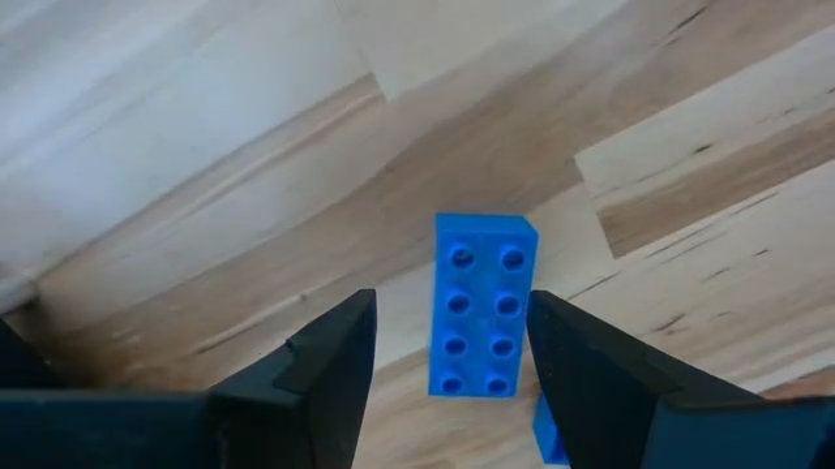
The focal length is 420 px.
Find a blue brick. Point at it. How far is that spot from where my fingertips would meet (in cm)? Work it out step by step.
Where the fingertips would meet: pixel (459, 312), depth ≈ 11.0 cm
Blue brick: pixel (482, 302), depth ≈ 13.0 cm
Forward = object depth - fingertip depth = 13.0 - 11.0 = 2.0 cm
Right of the fingertips ≈ 0.9 cm
Down from the fingertips ≈ 0.1 cm
Straight-line distance = sqrt(forward^2 + right^2 + down^2) = sqrt(2.0^2 + 0.9^2 + 0.1^2) = 2.2 cm
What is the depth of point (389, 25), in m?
0.129
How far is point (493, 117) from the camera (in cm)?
13.8
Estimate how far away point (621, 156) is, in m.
0.143
